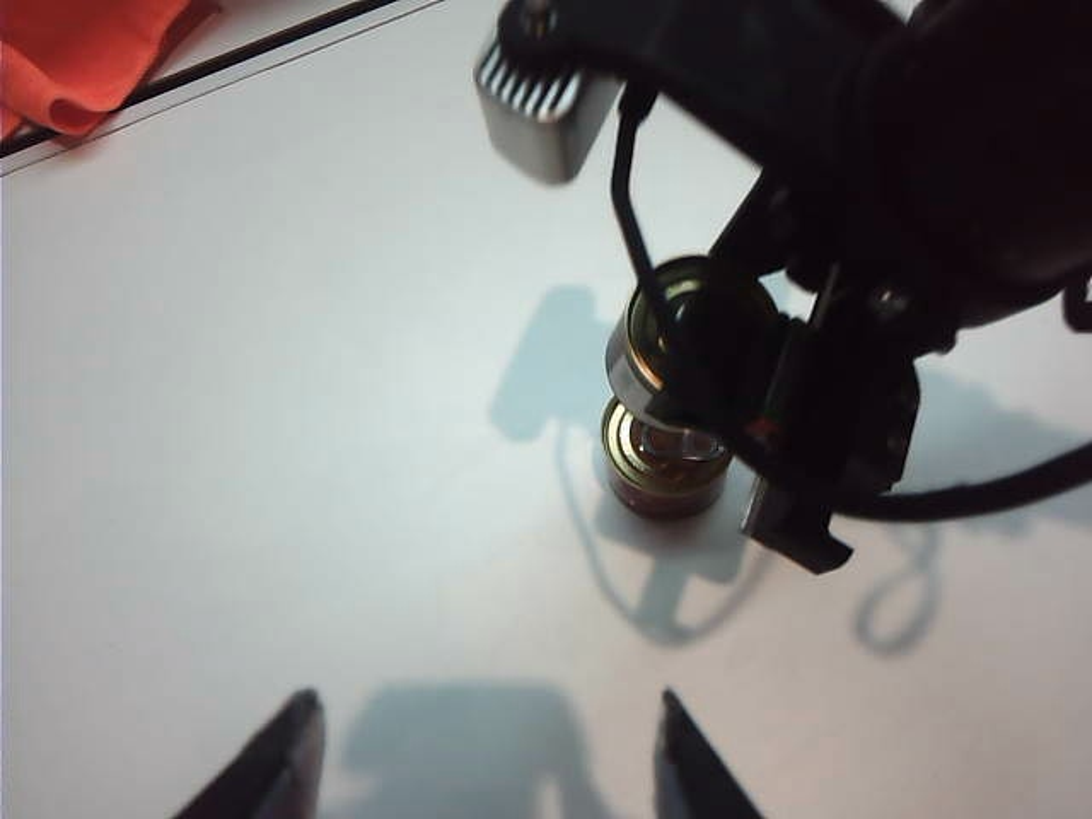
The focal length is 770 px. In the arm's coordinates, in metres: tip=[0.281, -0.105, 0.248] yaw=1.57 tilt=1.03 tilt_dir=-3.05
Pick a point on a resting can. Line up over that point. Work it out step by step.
Resting can: at (657, 464)
Where the gripper would land: (618, 809)
Error right in the picture ≈ 0.021 m
Error up in the picture ≈ 0.117 m
Picture right, in the arm's axes = (cos(yaw), sin(yaw)) = (cos(1.57), sin(1.57)) = (0.001, 1.000)
Picture up, in the arm's axes = (-sin(yaw), cos(yaw)) = (-1.000, 0.001)
Move = error right * picture right + error up * picture up = 0.021 * (0.001, 1.000) + 0.117 * (-1.000, 0.001) = (-0.117, 0.021) m
Goal = tip + move = (0.281, -0.105) + (-0.117, 0.021) = (0.164, -0.084) m
Distance to move = sqrt((-0.117)^2 + 0.021^2) = 0.119 m
Lined up before moving (within 0.02 m)? 0.119 >= 0.02, so no
